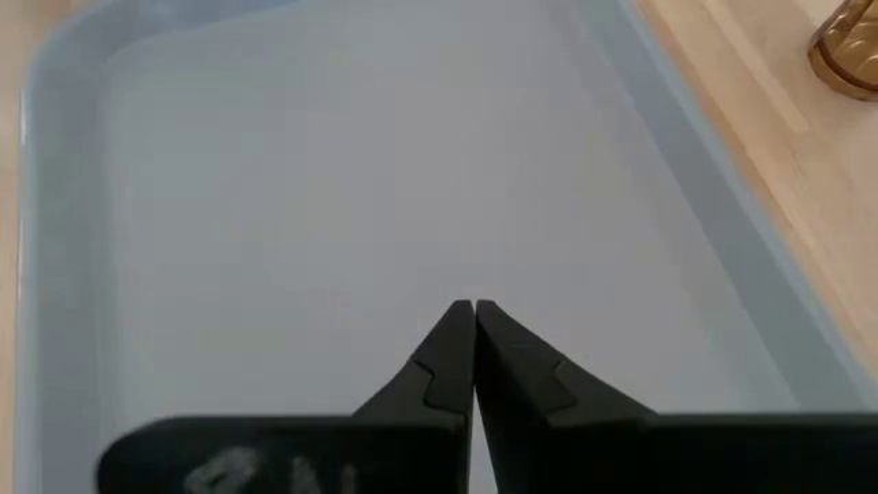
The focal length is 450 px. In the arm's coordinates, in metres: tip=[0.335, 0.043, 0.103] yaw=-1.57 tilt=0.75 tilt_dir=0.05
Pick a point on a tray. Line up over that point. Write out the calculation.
Tray: pixel (318, 165)
Where the gripper would land: (470, 373)
Error right in the image ≈ -0.082 m
Error up in the image ≈ 0.111 m
Image right, in the arm's axes = (cos(yaw), sin(yaw)) = (cos(-1.57), sin(-1.57)) = (0.001, -1.000)
Image up, in the arm's axes = (-sin(yaw), cos(yaw)) = (1.000, 0.001)
Move = error right · image right + error up · image up = -0.082 · (0.001, -1.000) + 0.111 · (1.000, 0.001) = (0.111, 0.082) m
Goal = tip + move = (0.335, 0.043) + (0.111, 0.082) = (0.446, 0.125) m
Distance to move = √(0.111² + 0.082²) = 0.138 m
Lined up before the move (within 0.02 m)? 0.138 ≥ 0.02, so no
